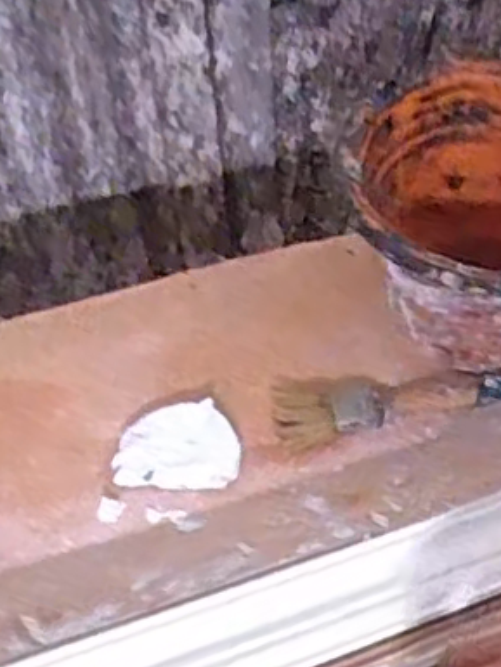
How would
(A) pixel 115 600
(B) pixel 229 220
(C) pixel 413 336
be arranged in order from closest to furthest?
(A) pixel 115 600
(C) pixel 413 336
(B) pixel 229 220

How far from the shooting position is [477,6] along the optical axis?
1.391 metres

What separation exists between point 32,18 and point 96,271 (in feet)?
1.354

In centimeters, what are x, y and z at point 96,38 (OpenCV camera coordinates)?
(-17.8, -34.7, 125.5)

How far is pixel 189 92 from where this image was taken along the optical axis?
49.51 inches

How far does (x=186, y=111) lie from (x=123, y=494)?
2.132 ft

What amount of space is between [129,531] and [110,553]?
2.1cm

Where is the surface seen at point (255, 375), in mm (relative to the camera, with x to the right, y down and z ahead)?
(5, 34, 821)

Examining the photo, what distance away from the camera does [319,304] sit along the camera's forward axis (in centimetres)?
87.2

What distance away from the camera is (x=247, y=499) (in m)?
0.747

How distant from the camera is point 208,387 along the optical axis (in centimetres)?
81.2

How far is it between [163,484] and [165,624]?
5.92 inches

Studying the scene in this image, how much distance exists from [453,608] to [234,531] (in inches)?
7.15

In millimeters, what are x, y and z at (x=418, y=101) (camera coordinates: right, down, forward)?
(141, -193, 842)

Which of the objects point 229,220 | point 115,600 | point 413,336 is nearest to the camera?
point 115,600

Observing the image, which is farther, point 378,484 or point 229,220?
point 229,220

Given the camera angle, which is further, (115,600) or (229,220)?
(229,220)

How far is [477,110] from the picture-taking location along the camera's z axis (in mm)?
842

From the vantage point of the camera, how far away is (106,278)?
1.535 m

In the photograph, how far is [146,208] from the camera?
1.455 m

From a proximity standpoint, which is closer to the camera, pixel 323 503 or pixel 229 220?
pixel 323 503

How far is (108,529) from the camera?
738 millimetres

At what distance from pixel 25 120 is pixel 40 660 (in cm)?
85.4
